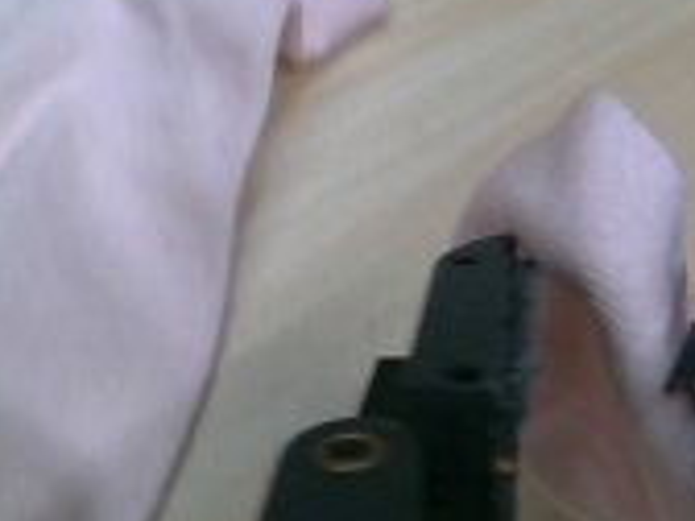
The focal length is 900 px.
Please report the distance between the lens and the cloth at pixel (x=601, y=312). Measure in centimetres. 9.2 cm
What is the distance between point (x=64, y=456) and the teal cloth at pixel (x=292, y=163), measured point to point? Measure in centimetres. Can't see any teal cloth
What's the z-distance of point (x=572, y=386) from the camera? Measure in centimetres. 10.0 cm
